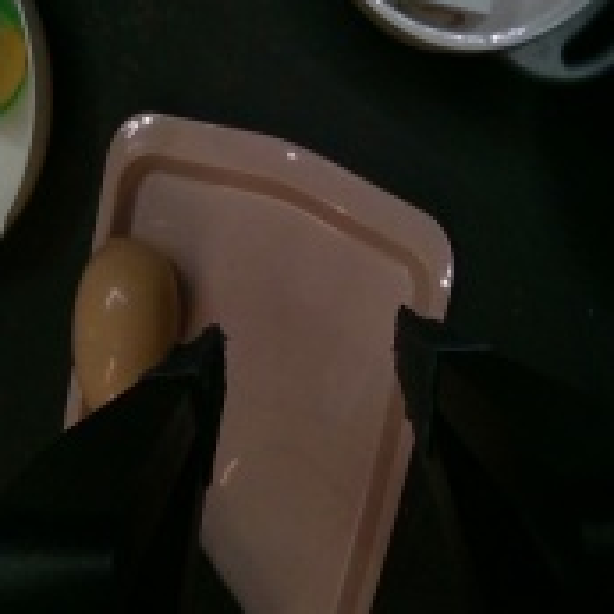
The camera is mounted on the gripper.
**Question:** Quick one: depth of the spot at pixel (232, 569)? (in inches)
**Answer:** 10.6in

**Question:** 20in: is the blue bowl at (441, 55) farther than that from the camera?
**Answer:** no blue bowl in view

